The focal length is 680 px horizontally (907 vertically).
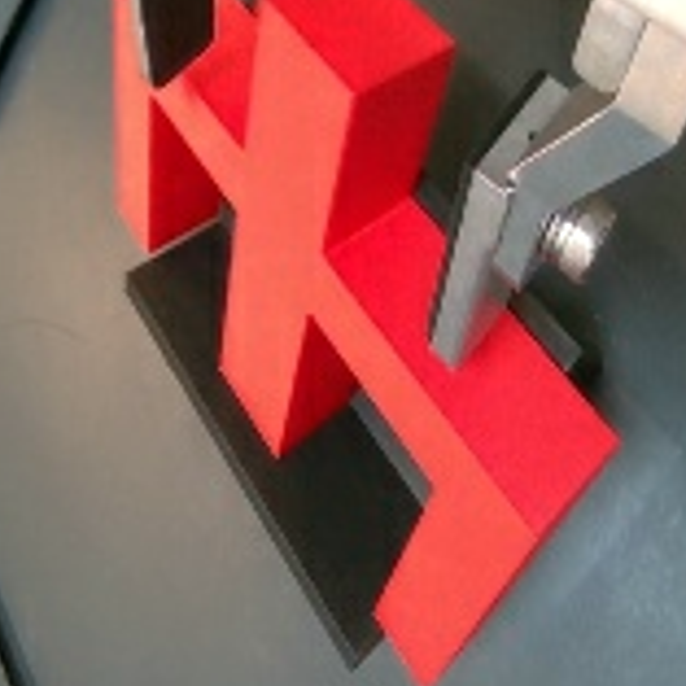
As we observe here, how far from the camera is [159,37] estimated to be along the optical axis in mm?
154

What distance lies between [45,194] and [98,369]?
0.071 metres

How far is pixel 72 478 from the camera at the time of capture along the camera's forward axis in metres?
0.282

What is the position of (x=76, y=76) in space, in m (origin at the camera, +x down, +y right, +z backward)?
(-0.091, -0.120, -0.294)

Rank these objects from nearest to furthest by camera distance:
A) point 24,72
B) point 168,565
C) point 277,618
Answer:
point 277,618, point 168,565, point 24,72

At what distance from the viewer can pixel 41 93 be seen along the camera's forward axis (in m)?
0.304

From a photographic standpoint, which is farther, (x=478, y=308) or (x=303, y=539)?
(x=303, y=539)

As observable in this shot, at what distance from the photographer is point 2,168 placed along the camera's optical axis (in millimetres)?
313

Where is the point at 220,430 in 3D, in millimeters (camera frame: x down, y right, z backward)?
(20, -37, -205)

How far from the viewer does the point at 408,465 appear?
0.212 metres

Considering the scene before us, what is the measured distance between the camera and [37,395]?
29.4cm

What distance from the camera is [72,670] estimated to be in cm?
27.6

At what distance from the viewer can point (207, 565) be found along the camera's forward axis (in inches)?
9.85

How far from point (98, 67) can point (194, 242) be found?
9.9 cm

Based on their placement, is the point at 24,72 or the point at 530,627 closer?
the point at 530,627

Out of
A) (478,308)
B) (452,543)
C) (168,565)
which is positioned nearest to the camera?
(478,308)

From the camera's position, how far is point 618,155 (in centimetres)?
9.3

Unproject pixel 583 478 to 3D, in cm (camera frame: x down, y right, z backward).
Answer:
(2.0, 4.7, -14.2)

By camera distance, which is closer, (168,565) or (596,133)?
(596,133)

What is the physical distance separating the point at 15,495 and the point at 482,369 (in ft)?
0.775

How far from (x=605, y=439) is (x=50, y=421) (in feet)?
0.758

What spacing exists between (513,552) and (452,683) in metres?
0.086

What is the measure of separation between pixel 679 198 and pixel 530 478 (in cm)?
9.0
